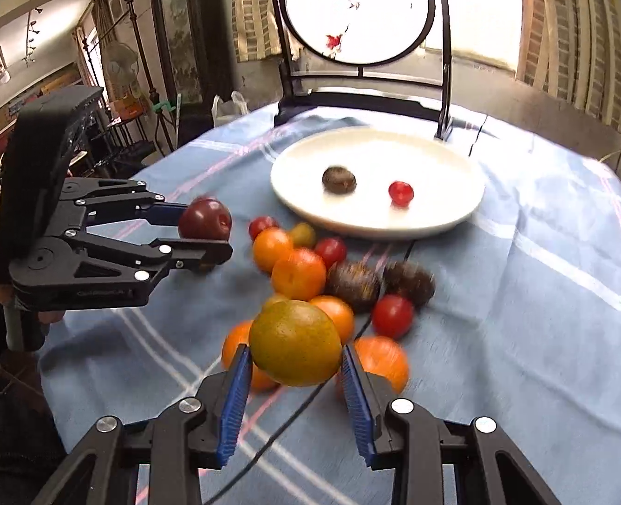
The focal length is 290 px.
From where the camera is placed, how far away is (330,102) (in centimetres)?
55.4

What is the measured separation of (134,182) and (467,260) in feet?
0.98

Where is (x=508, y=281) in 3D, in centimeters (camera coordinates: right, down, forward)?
(18.4, 2.2, 21.8)

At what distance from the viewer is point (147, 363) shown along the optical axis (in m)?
0.19

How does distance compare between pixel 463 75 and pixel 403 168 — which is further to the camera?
pixel 463 75

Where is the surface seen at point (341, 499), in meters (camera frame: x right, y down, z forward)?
(0.019, 0.136, 0.114)

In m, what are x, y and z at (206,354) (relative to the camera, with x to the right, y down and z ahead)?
(-0.077, 0.075, 0.194)

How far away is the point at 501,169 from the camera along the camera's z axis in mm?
373

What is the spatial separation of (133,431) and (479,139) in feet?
2.05

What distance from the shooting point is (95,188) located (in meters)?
0.16

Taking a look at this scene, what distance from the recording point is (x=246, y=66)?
1431mm

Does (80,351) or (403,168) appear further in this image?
(403,168)

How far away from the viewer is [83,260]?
0.370ft

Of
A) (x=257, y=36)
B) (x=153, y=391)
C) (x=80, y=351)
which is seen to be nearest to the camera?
(x=153, y=391)

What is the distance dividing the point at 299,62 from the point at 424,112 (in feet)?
3.58

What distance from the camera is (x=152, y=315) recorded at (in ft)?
0.74

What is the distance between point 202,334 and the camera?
0.21 metres

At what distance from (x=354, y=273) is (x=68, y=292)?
190 mm

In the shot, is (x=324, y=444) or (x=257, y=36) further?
(x=257, y=36)

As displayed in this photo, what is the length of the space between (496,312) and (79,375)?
0.36m

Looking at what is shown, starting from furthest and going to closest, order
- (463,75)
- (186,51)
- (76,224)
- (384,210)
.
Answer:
(186,51)
(463,75)
(384,210)
(76,224)

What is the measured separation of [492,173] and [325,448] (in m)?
0.43

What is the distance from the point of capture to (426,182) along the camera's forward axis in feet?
1.11
